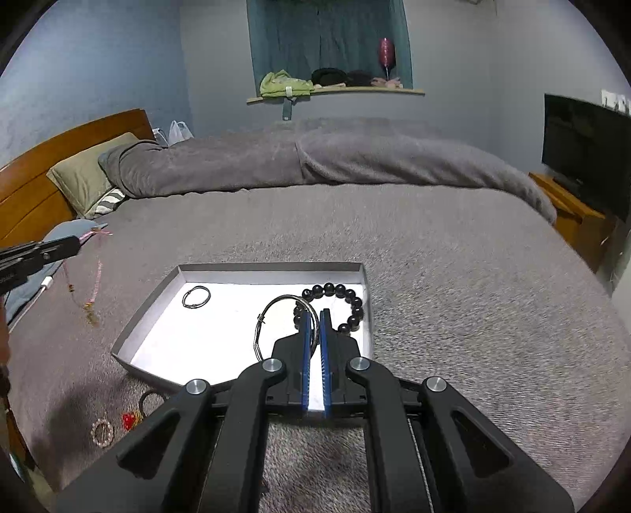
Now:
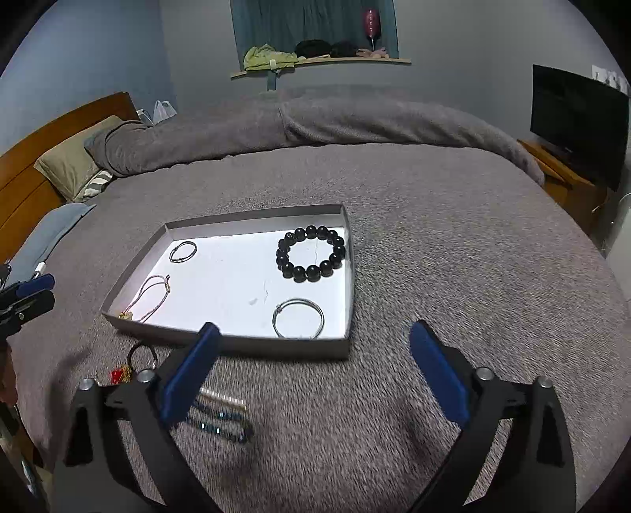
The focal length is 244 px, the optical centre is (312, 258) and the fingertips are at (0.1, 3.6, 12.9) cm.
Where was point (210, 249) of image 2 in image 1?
[225, 297]
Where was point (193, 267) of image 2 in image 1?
[207, 314]
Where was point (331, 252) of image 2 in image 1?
[350, 314]
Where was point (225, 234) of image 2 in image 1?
[240, 282]
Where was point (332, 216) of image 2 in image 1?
[351, 274]
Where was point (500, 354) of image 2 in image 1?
[506, 418]
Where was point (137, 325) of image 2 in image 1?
[149, 375]
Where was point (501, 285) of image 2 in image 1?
[513, 348]
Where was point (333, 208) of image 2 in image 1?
[351, 266]
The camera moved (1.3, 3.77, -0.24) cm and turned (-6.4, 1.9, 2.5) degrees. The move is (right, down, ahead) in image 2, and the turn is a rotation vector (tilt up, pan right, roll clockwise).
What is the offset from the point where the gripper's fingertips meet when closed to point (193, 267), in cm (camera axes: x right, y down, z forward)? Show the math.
In image 1: (207, 314)
Lens distortion: too large to triangulate
Depth ≈ 30.6 cm
Right of the camera ≈ -16.3 cm
Down from the camera ≈ 1.2 cm
From the fingertips = (right, down, depth) - fingertips = (-16.3, 1.2, 30.6) - (0.1, 3.6, 12.9) = (-16.4, -2.4, 17.7) cm
If I closed now, would that point be between the fingertips? no
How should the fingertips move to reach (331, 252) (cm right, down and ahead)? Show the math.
In image 1: (350, 314)
Lens distortion: small
Corrected for the turn = (350, 314) rotated by (6.4, -1.9, -2.5) degrees = (343, 284)
Parallax in y = 284 - 252 = 32 px
Pixels from centre = 284 - 258 = 26 px
Depth = (focal length * move down - pixels from centre * move ahead) / parallax = (244 * 3.77 - 26 * (-0.24)) / 32 = (919.88 - (-6.24)) / 32 = 926.12 / 32 = 28.9 cm
Right of the camera = (x - centre x) * depth / focal length = (331 - 312) * 28.9 / 244 = 2.3 cm
Down from the camera = (y - centre y) * depth / focal length = (252 - 258) * 28.9 / 244 = -0.7 cm
From the fingertips = (right, down, depth) - fingertips = (2.3, -0.7, 28.9) - (0.1, 3.6, 12.9) = (2.2, -4.3, 16.0) cm
If I closed now, would that point be between the fingertips? no
